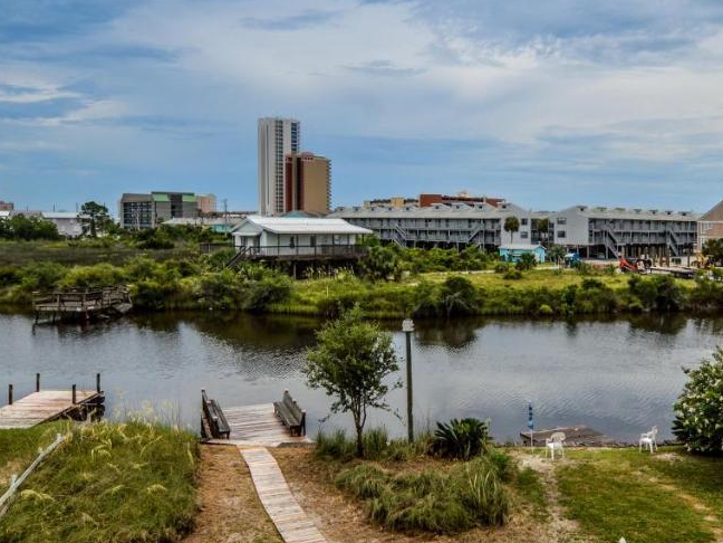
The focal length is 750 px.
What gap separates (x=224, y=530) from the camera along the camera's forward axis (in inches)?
603

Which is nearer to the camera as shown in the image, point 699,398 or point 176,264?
point 699,398

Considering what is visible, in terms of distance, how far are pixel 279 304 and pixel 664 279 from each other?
3405 centimetres

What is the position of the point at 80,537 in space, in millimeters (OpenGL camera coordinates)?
(-4847, -4702, -13898)

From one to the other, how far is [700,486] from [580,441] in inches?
286

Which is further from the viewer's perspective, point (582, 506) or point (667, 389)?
point (667, 389)

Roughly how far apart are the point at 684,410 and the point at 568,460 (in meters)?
3.48

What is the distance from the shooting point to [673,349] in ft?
148

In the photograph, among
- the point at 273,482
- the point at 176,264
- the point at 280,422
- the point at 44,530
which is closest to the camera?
the point at 44,530

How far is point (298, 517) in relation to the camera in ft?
51.8

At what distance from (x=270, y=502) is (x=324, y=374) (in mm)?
5501

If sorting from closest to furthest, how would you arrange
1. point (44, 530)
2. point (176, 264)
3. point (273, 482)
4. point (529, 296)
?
point (44, 530), point (273, 482), point (529, 296), point (176, 264)

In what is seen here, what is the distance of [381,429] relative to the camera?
75.8ft

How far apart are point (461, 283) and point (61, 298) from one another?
3088 cm

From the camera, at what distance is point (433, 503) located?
596 inches

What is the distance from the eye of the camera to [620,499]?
1621 cm

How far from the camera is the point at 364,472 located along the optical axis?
58.1 ft

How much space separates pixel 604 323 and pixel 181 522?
4755cm

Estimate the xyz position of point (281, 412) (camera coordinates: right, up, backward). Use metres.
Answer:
(-2.67, -4.95, -26.65)

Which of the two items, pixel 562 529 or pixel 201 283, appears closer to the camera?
pixel 562 529

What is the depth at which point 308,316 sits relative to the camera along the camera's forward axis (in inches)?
2348

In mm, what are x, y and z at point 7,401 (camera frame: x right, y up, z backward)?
(-15072, -5698, -34855)

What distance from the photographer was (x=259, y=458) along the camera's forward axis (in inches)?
806
